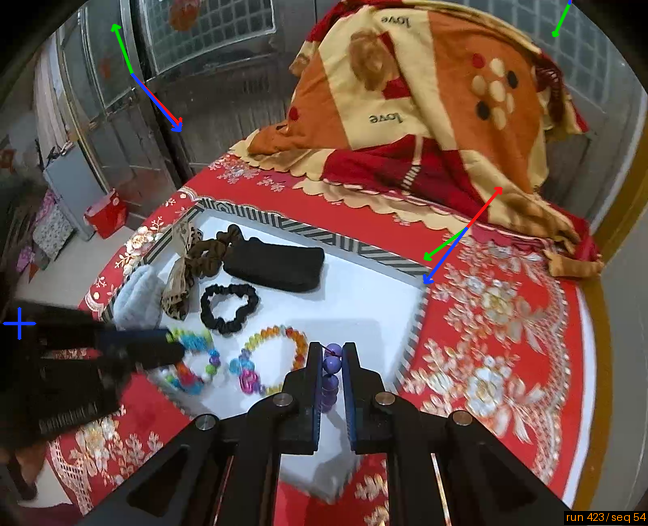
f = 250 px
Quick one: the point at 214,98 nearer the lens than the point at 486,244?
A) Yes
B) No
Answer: B) No
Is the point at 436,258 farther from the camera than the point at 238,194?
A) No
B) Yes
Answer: A) No
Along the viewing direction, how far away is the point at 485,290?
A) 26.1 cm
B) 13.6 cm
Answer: A) 26.1 cm
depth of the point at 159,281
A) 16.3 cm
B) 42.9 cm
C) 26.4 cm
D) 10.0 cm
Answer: C) 26.4 cm
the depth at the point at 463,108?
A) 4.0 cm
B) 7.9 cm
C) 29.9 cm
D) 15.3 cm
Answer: C) 29.9 cm
